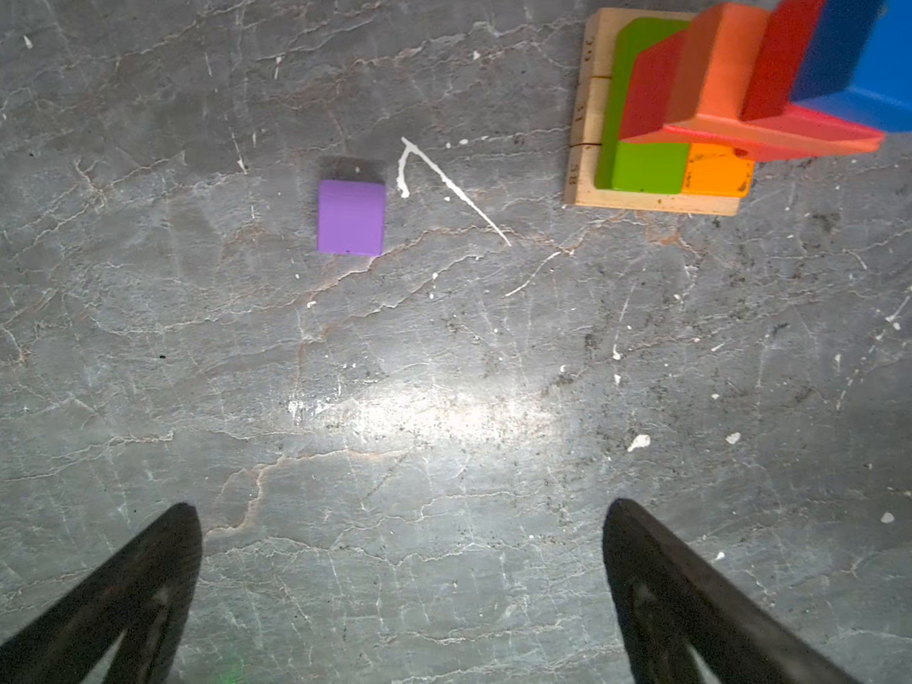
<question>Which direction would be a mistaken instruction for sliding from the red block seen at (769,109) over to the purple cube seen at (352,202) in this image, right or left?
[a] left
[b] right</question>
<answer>b</answer>
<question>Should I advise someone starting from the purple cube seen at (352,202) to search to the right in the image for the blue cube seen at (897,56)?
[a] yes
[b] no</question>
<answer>a</answer>
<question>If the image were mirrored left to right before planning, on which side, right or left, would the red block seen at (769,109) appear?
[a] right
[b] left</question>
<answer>b</answer>
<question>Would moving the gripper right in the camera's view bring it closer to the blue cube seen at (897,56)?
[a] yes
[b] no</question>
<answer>a</answer>
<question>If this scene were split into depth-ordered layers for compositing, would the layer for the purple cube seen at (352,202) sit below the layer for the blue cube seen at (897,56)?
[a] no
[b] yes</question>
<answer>b</answer>
